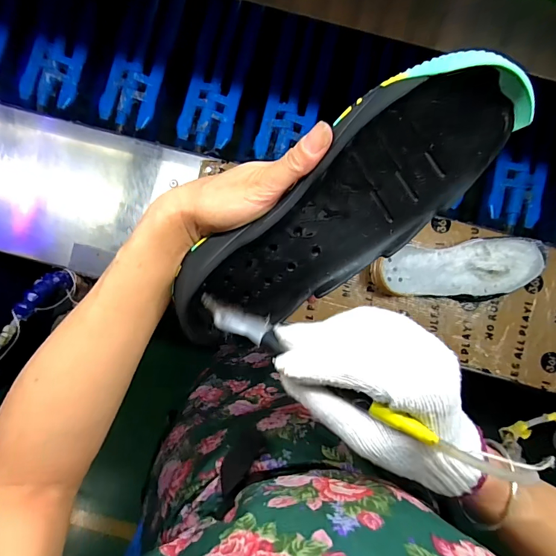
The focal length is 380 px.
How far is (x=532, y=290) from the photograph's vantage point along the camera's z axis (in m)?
0.642

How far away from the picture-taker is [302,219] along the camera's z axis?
264 millimetres

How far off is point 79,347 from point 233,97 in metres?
0.562

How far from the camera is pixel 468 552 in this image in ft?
0.641

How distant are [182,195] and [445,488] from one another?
0.257 meters

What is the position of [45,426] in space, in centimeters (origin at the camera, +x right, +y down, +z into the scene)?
(-15.2, 9.7, 25.0)

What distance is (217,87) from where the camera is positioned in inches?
26.64

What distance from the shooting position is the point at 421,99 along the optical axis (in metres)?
0.217

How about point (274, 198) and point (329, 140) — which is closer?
point (329, 140)

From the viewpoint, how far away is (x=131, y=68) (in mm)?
670

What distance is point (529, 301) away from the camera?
640mm

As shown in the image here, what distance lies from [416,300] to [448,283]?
0.057 meters

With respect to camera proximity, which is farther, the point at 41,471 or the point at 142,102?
the point at 142,102

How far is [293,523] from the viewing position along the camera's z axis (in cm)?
20.3

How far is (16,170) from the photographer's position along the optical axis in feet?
2.059

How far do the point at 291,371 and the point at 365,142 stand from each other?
14.7cm

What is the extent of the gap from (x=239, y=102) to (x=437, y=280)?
0.460 metres

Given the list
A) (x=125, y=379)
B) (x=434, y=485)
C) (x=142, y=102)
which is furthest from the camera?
(x=142, y=102)

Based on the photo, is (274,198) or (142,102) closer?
(274,198)

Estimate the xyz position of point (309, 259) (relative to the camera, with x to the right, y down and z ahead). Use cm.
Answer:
(2.3, -1.4, 28.7)

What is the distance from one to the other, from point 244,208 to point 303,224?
4.4cm

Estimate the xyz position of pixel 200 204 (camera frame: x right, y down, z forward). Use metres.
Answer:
(-0.051, -0.049, 0.254)

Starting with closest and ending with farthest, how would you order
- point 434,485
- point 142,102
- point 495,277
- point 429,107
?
point 429,107, point 434,485, point 495,277, point 142,102
